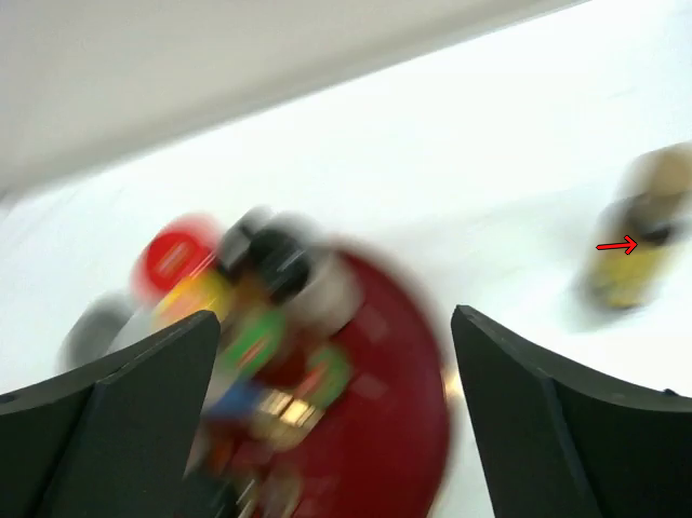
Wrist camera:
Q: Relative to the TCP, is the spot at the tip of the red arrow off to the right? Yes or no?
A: yes
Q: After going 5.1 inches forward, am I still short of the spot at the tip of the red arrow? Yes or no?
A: no
